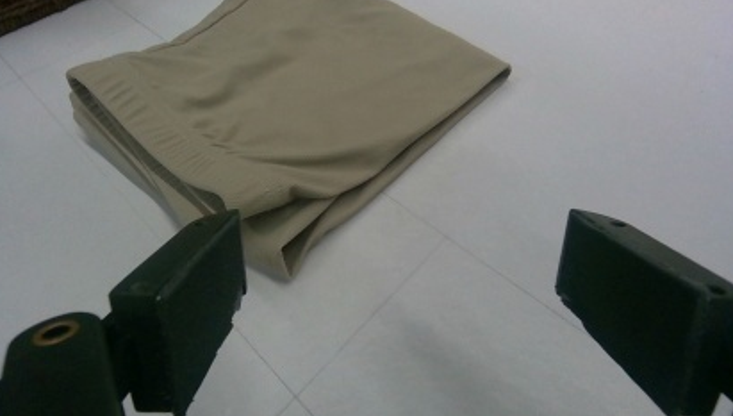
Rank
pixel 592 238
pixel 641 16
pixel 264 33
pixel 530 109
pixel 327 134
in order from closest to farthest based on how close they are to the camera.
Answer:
pixel 592 238, pixel 327 134, pixel 530 109, pixel 264 33, pixel 641 16

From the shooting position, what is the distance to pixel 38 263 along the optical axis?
0.611ft

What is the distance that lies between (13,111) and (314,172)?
0.224 metres

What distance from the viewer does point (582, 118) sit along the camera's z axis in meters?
0.217

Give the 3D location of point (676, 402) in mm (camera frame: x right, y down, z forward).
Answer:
(54, 34, 68)

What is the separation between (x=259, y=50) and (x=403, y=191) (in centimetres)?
13.1

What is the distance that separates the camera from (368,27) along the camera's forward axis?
246 mm

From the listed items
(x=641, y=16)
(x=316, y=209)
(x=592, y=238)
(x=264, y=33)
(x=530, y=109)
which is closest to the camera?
(x=592, y=238)

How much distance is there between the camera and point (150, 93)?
7.90 inches

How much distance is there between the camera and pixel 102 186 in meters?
0.211

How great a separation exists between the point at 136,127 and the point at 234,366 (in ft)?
0.398

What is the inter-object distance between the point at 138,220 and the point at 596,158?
23.8cm

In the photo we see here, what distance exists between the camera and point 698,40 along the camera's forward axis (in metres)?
0.251

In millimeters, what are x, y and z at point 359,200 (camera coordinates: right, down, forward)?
(-3, -3, 189)

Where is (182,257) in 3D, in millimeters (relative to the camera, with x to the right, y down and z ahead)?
(-34, 9, 72)

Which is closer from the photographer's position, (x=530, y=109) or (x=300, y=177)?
(x=300, y=177)

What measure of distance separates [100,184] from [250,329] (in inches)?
5.04

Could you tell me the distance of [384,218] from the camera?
0.617 ft

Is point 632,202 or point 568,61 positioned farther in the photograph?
point 568,61

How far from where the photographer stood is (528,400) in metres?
0.139

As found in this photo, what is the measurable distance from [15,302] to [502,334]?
215 millimetres

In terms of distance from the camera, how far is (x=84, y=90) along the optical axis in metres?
0.210

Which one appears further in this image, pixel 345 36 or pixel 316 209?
pixel 345 36
